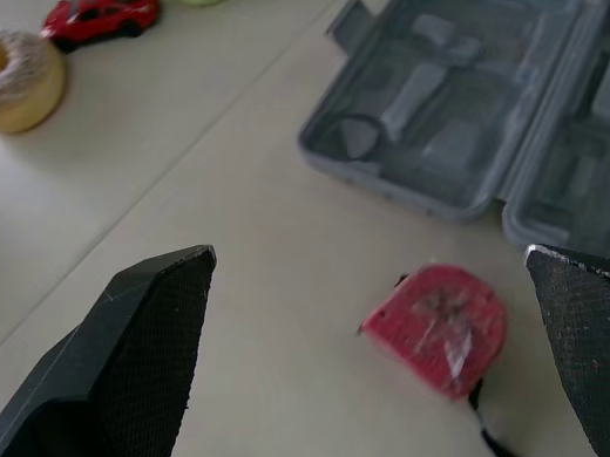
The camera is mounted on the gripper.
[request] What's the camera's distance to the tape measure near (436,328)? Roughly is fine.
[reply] ~0.22 m.
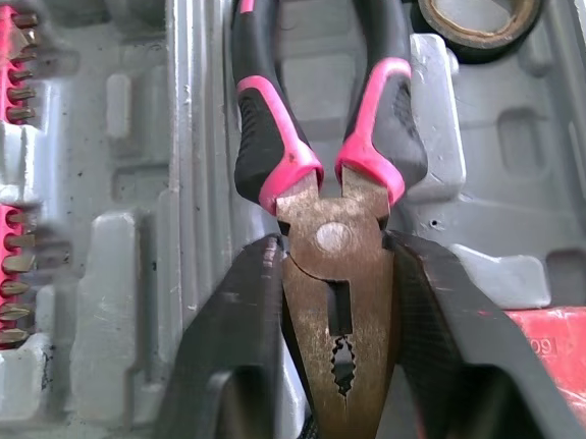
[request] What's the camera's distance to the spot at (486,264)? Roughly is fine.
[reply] ~0.11 m.
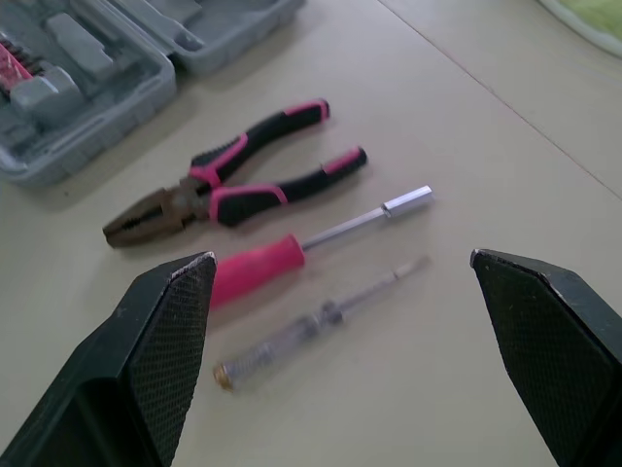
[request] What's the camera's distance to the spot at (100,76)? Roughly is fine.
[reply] ~0.25 m.
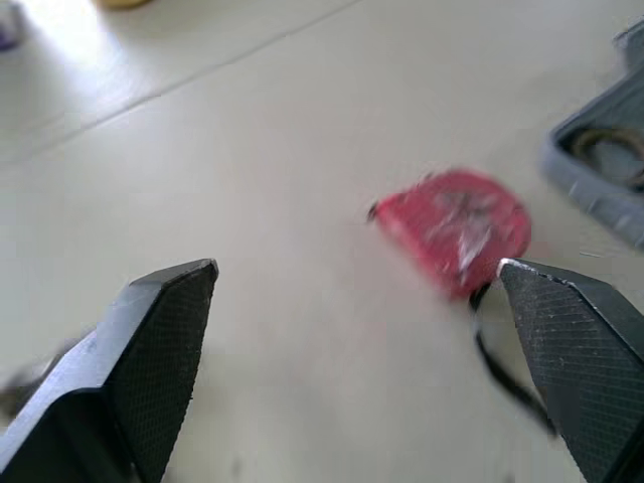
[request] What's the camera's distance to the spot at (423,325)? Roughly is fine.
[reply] ~0.17 m.
